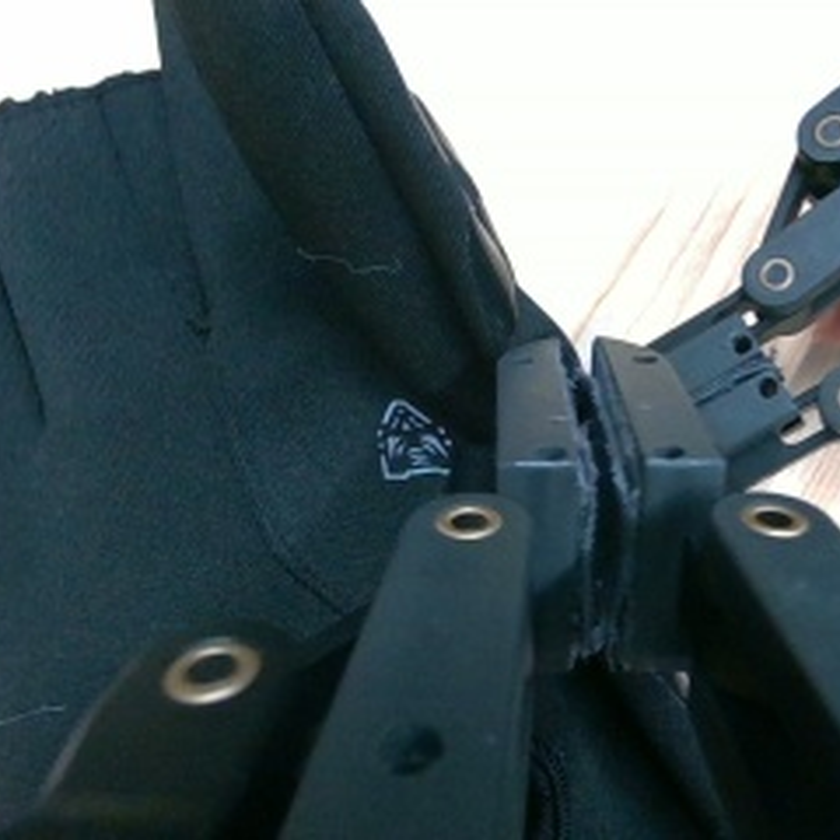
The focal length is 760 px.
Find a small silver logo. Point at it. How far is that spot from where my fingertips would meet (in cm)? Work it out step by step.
Where the fingertips would meet: pixel (594, 463), depth ≈ 11.2 cm
Small silver logo: pixel (414, 442), depth ≈ 14.1 cm
Forward = object depth - fingertip depth = 14.1 - 11.2 = 2.9 cm
Right of the fingertips ≈ -3.0 cm
Down from the fingertips ≈ -0.2 cm
Straight-line distance = √(forward² + right² + down²) = √(2.9² + (-3.0)² + (-0.2)²) = 4.2 cm
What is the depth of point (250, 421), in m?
0.14
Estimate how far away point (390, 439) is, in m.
0.14
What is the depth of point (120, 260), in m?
0.14
